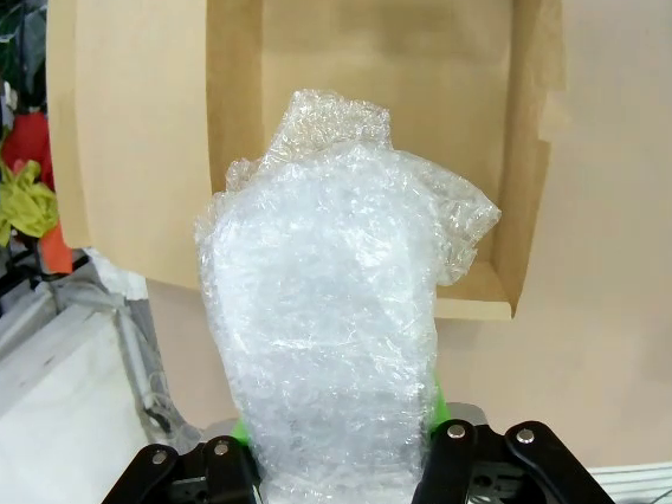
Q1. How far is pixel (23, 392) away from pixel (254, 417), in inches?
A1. 55.3in

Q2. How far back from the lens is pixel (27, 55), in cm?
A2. 102.5cm

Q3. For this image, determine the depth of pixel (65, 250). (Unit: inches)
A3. 49.6in

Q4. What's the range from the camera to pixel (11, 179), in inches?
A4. 44.0in

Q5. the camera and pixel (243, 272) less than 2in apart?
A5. No

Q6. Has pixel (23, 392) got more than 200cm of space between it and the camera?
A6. No

